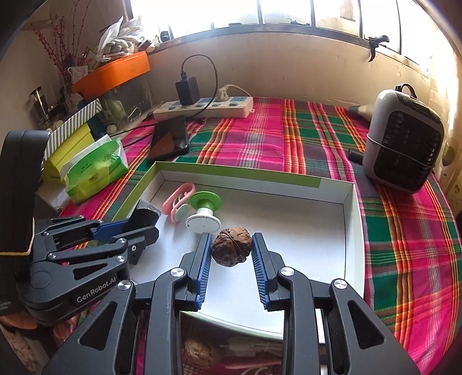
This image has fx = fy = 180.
(1) To move the box @ <307, 218> toward the middle of the image, do I slide it right or left? Return JSON.
Solution: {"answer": "left"}
(2) Would the pink clip need a longer hook than the walnut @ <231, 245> to pull it in to the camera? Return JSON.
Solution: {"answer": "yes"}
(3) A robot reported the pink clip as the less distant object compared with the walnut. Was that report accurate? Return JSON.
Solution: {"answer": "no"}
(4) Sorting the image centre and the box @ <307, 218> by x descending, which comes first, the object or the centre? Return JSON.
Solution: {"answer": "the object"}
